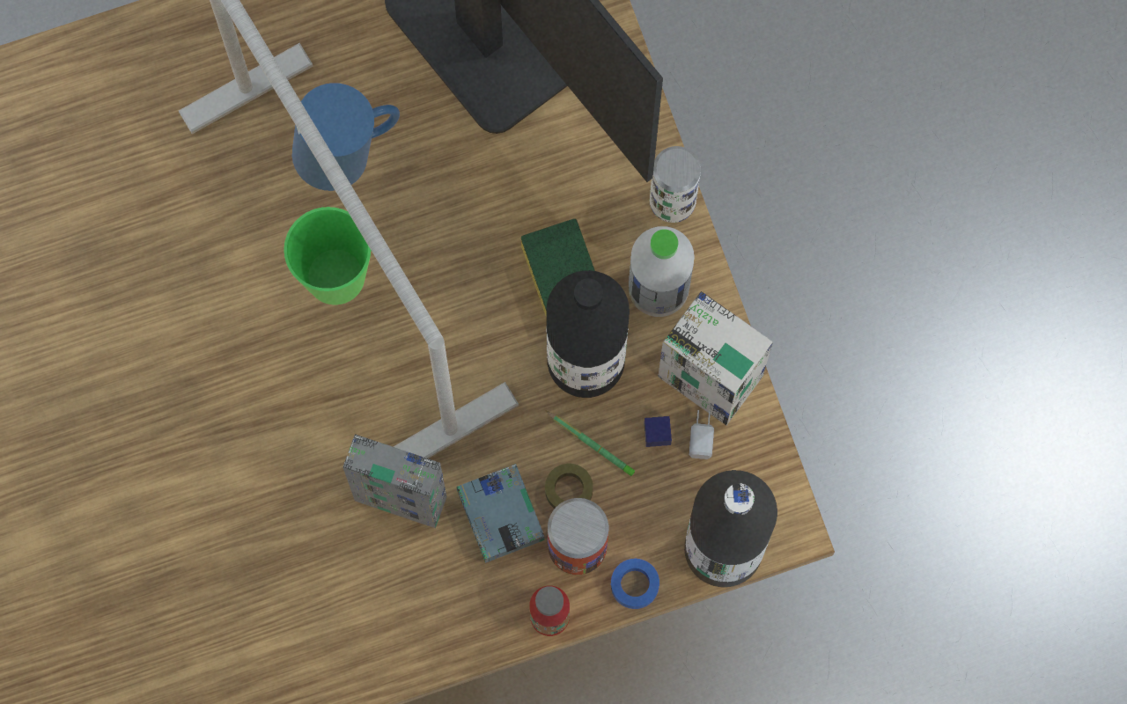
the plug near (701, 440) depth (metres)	3.47
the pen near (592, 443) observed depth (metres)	3.49
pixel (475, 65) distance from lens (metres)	3.59
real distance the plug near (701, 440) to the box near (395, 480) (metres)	0.38
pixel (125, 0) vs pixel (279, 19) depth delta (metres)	0.82
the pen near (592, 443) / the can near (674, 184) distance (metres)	0.31
